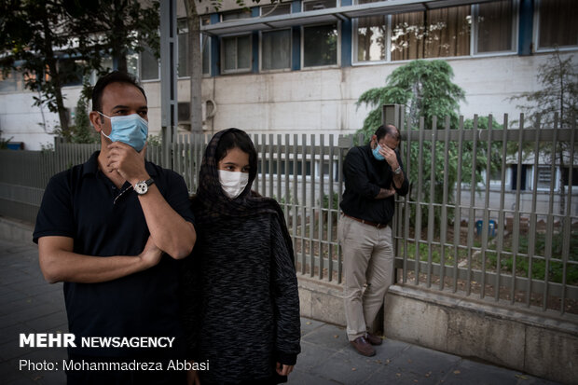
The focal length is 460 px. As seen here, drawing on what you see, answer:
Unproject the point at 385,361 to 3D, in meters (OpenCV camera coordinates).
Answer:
(0.90, 1.57, 4.28)

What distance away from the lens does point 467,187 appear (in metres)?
9.31

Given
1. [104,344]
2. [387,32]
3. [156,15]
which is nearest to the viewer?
[104,344]

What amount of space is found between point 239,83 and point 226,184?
44.0 feet

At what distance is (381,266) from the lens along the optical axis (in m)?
4.54

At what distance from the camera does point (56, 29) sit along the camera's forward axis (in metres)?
11.0

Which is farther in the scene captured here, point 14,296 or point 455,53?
point 455,53

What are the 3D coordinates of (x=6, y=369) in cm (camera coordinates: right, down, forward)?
(-252, 159, 412)

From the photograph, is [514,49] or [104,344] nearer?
[104,344]

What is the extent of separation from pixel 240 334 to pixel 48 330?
3.91 meters

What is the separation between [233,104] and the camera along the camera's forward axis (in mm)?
15258

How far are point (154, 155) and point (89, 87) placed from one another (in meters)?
4.46

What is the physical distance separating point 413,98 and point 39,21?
8.50 meters

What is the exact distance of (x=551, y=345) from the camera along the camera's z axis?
388 centimetres

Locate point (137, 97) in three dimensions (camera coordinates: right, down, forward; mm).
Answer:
(-677, -425, 2061)

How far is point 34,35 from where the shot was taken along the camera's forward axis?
31.8ft

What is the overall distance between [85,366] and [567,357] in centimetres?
373

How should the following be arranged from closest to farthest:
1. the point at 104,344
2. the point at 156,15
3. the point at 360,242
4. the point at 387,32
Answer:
1. the point at 104,344
2. the point at 360,242
3. the point at 156,15
4. the point at 387,32

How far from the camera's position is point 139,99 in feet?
6.79

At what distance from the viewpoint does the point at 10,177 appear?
10711mm

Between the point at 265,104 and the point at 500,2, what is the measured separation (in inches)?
280

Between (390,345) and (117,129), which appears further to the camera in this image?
(390,345)

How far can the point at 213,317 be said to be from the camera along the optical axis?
7.14 ft
